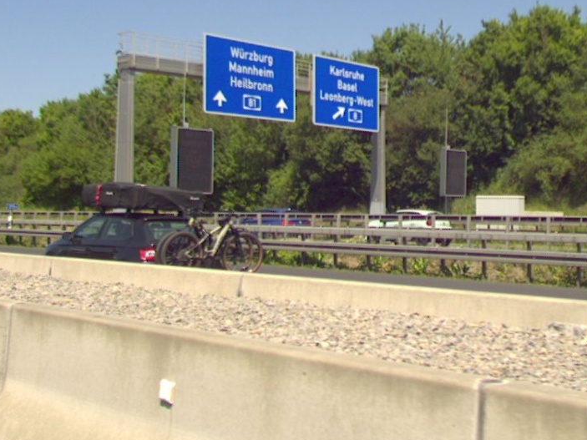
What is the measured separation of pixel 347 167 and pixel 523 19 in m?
14.1

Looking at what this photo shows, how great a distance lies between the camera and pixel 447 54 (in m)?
52.2

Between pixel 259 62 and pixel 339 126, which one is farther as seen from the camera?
pixel 339 126

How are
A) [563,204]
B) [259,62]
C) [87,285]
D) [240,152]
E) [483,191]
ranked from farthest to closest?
[240,152], [483,191], [563,204], [259,62], [87,285]

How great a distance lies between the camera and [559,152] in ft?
142

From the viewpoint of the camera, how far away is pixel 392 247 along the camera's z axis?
23.0 m

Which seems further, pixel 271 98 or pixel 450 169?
pixel 450 169

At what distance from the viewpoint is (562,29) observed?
46.4 metres

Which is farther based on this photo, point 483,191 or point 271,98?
point 483,191

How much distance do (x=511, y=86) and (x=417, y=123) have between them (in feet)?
20.2

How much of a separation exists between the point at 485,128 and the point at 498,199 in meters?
7.83

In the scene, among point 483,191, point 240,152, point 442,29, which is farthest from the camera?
point 240,152

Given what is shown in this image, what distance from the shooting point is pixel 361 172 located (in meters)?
51.6

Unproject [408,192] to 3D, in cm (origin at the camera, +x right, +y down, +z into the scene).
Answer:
(687, -160, 4902)

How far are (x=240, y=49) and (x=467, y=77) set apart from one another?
17904 mm

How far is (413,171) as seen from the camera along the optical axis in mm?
48264

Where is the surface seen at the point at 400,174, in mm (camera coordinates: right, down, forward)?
(6468, -2671, 49938)

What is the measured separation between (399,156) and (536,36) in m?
10.5

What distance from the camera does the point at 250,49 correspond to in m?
39.1

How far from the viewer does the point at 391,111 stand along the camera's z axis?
51.4 meters

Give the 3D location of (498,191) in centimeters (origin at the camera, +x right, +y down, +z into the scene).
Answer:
(1178, -155, 4691)

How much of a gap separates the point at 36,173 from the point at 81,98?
804 cm

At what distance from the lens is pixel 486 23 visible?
50.0 metres
